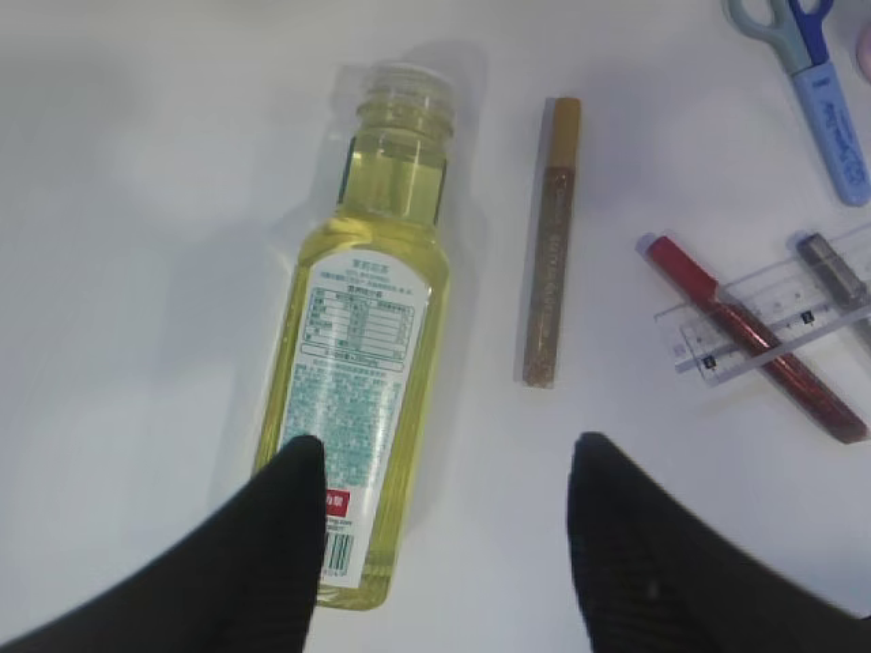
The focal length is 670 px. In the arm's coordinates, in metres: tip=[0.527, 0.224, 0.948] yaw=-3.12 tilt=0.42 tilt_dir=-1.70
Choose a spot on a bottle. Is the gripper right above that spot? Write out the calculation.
Bottle: pixel (364, 355)
Spot straight below the gripper: (420, 406)
Gap right in the image ≈ -0.021 m
Gap up in the image ≈ 0.018 m
Image right, in the arm's axes = (cos(yaw), sin(yaw)) = (cos(-3.12), sin(-3.12)) = (-1.000, -0.022)
Image up, in the arm's axes = (-sin(yaw), cos(yaw)) = (0.022, -1.000)
Move = gap right · image right + gap up · image up = -0.021 · (-1.000, -0.022) + 0.018 · (0.022, -1.000) = (0.021, -0.018) m
Goal = tip + move = (0.527, 0.224) + (0.021, -0.018) = (0.548, 0.206) m
Distance to move = √(0.021² + (-0.018)²) = 0.028 m
Lined up (within 0.02 m)? 0.028 ≥ 0.02, so no
